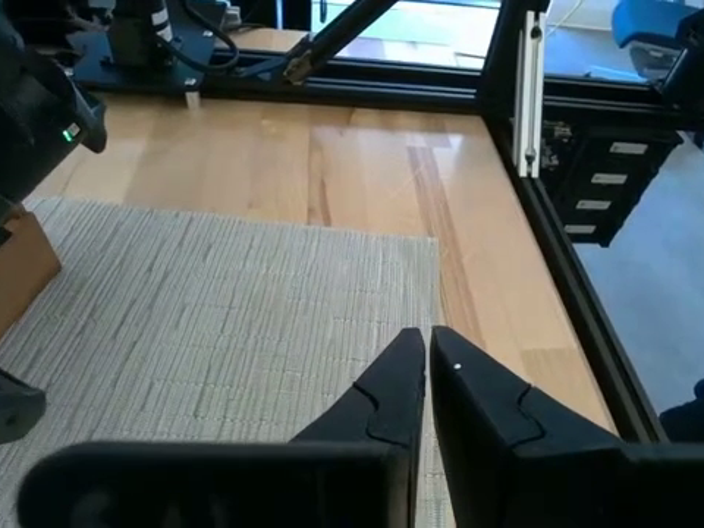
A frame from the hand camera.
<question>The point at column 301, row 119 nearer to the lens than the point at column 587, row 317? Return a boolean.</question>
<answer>false</answer>
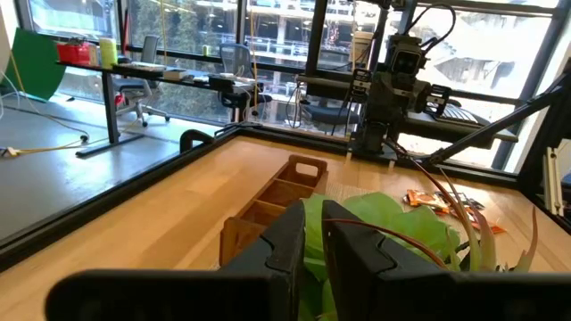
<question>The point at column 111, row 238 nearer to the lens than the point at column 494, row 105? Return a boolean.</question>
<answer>true</answer>
